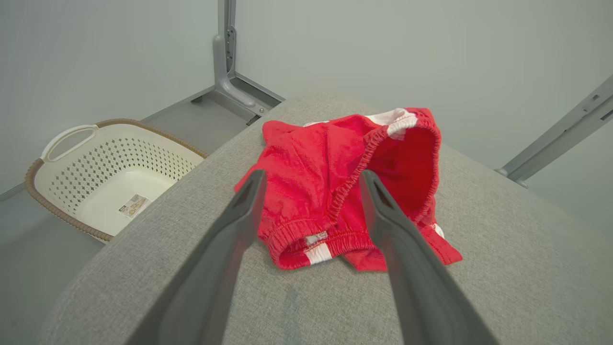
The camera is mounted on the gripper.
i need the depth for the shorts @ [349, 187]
~19.6 cm

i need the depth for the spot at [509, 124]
~58.7 cm

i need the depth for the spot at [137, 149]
~57.9 cm

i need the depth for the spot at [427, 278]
~6.0 cm

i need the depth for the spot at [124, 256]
~19.2 cm

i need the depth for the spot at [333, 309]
~18.9 cm

